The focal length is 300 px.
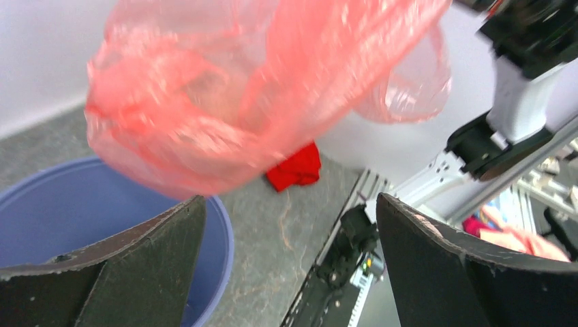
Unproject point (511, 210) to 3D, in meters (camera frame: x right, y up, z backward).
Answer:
(0.753, -0.158, -1.008)

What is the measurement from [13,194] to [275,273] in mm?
445

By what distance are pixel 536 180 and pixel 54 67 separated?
159.7cm

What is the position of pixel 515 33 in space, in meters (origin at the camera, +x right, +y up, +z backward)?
(0.223, 0.132, -0.293)

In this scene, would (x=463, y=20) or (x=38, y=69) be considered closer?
(x=463, y=20)

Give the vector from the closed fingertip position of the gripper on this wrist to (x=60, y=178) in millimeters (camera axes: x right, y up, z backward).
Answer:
(-263, 2, -182)

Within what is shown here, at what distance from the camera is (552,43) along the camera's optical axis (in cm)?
27.7

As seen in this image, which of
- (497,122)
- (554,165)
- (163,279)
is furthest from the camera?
(554,165)

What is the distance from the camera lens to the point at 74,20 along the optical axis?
65.0cm

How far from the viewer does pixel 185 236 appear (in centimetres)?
12.1

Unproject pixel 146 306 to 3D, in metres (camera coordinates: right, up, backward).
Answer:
(-0.045, -0.043, -0.089)

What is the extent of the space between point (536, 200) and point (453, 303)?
134.9cm

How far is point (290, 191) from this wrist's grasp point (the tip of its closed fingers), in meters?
0.62

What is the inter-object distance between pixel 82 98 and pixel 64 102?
45mm

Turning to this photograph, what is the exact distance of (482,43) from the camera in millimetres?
586

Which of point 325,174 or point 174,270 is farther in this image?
point 325,174

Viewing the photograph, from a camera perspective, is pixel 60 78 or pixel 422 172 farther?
pixel 60 78

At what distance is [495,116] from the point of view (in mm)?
443

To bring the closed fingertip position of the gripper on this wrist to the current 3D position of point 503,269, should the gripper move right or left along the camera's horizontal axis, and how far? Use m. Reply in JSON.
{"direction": "right", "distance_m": 0.045}

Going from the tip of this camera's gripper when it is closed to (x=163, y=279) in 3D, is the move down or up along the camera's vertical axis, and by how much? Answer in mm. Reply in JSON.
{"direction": "down", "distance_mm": 21}

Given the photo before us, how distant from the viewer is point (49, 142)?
2.123 ft

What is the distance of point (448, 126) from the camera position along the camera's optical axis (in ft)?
2.37

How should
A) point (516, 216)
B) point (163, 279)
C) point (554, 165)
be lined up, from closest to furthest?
point (163, 279)
point (516, 216)
point (554, 165)

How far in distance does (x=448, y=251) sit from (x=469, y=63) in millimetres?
674

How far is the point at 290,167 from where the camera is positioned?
78.6cm

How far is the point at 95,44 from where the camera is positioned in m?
0.72

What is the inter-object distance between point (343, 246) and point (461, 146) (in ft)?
1.05
